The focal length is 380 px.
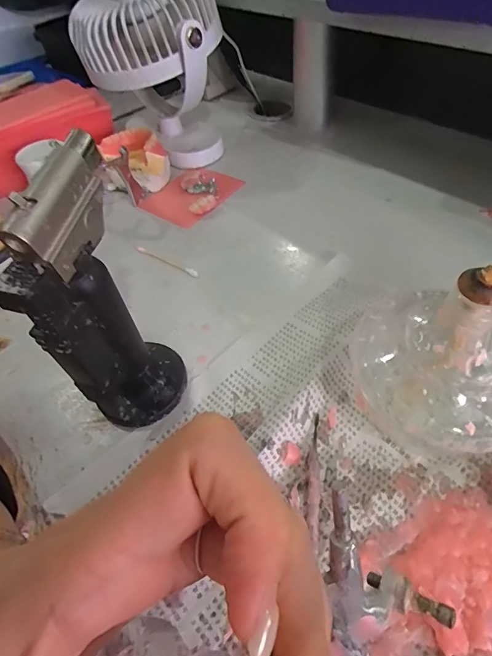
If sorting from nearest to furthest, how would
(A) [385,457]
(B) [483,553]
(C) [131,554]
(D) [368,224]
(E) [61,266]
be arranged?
(C) [131,554], (E) [61,266], (B) [483,553], (A) [385,457], (D) [368,224]

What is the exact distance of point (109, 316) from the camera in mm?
194

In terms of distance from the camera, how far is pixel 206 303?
0.309 m

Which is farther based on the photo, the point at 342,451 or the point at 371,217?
the point at 371,217

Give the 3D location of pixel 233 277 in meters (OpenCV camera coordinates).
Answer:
(-0.011, -0.042, 0.321)

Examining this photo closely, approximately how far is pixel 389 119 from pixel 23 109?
423mm

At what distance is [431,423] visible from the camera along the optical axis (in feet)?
0.569

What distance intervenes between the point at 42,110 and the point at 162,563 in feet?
1.664

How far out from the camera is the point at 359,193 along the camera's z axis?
380 mm

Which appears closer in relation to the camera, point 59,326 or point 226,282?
point 59,326

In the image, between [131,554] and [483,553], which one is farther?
[483,553]

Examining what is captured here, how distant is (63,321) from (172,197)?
28.4 cm

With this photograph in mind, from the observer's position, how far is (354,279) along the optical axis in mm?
314

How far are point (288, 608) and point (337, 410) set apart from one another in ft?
0.508

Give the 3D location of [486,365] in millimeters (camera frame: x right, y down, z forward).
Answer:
(107, 17, 171)

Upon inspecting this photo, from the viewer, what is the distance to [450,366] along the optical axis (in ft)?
0.567

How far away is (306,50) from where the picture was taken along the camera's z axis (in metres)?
0.434

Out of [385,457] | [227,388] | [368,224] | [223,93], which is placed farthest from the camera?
[223,93]

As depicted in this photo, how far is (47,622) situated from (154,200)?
389 mm

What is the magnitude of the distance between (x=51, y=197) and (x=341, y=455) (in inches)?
7.60

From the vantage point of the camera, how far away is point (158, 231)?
374mm

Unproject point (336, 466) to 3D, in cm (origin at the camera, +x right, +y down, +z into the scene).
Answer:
(5.1, 7.8, 21.6)

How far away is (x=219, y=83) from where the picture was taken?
0.578 m
